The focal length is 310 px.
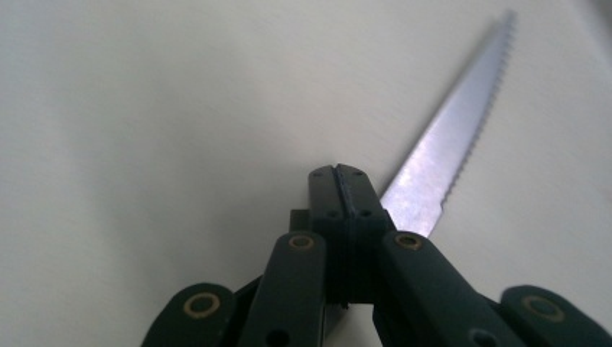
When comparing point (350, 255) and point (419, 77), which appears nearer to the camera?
point (350, 255)

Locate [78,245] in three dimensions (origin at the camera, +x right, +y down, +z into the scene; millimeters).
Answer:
(-85, 27, 117)

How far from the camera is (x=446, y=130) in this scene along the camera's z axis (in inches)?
4.42

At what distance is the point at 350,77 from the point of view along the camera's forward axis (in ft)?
0.379

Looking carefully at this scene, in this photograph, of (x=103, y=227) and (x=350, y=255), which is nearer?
(x=350, y=255)

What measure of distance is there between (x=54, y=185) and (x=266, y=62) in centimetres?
9.3

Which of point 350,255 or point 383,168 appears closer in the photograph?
point 350,255

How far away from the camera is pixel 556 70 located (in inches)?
4.37

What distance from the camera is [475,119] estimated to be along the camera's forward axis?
0.367ft

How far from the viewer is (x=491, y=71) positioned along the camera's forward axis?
11.3cm

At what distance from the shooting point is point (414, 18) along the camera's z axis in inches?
4.55

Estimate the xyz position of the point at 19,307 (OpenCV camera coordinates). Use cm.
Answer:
(-10.6, 5.0, 11.6)

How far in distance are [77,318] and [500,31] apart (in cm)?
18.7

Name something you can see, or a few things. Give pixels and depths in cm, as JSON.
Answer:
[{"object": "serrated steel knife", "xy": [446, 136], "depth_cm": 11.2}]

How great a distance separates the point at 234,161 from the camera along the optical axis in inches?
4.56

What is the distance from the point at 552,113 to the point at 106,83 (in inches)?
6.50

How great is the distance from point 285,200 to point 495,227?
0.075 m

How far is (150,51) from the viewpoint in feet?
0.394
